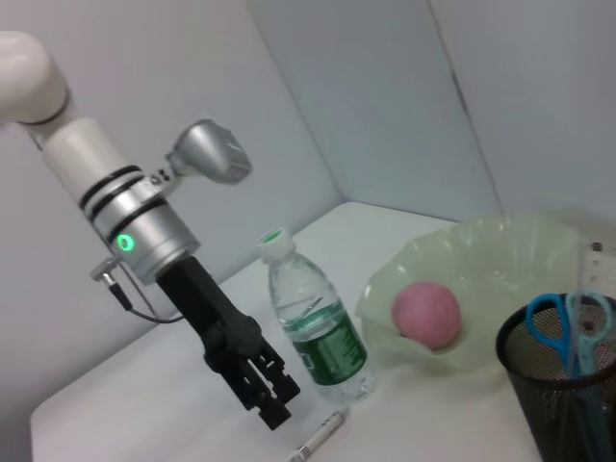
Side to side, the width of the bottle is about 5.7 cm.
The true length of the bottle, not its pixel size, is 17.9 cm.
